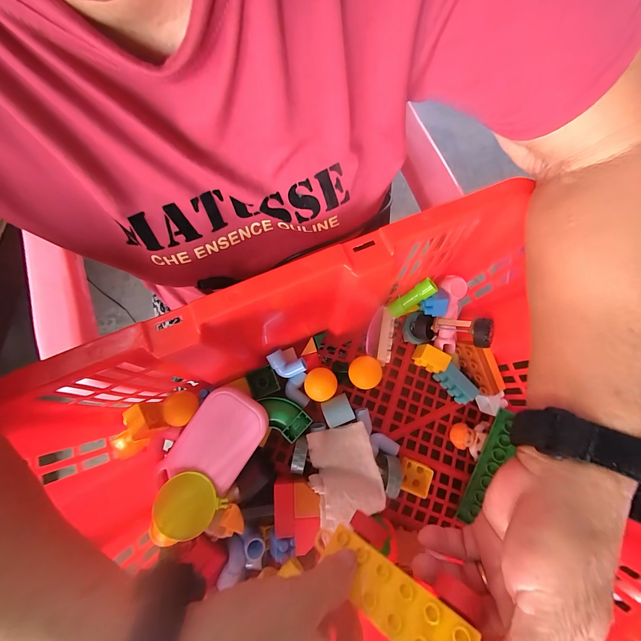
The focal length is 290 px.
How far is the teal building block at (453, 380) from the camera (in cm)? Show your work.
Edges: (443, 371), (472, 401)
Real span ≈ 5.0 cm
Span in pixels = √((472 - 443)² + (401 - 371)²) = 42 px
Depth = focal length · real span / span in pixels = 290 · 5.0 / 42 = 34.5 cm
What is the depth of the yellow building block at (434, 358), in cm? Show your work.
Edges: (414, 350), (447, 367)
Real span ≈ 4.5 cm
Span in pixels = √((447 - 414)² + (367 - 350)²) = 37 px
Depth = focal length · real span / span in pixels = 290 · 4.5 / 37 = 35.3 cm
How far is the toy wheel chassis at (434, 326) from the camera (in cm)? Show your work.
Edges: (403, 327), (493, 332)
Real span ≈ 10.1 cm
Span in pixels = √((493 - 403)² + (332 - 327)²) = 90 px
Depth = focal length · real span / span in pixels = 290 · 10.1 / 90 = 32.5 cm
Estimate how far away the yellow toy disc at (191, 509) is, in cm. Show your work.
Edges: (186, 471), (186, 541)
Real span ≈ 6.9 cm
Span in pixels = 541 - 471 = 70 px
Depth = focal length · real span / span in pixels = 290 · 6.9 / 70 = 28.6 cm
